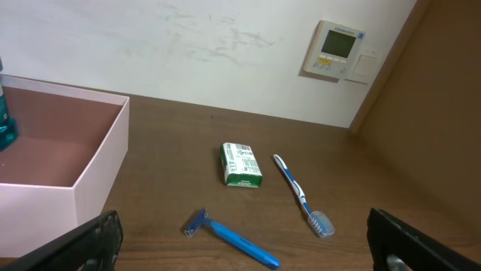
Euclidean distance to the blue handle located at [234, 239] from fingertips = 20.9cm.
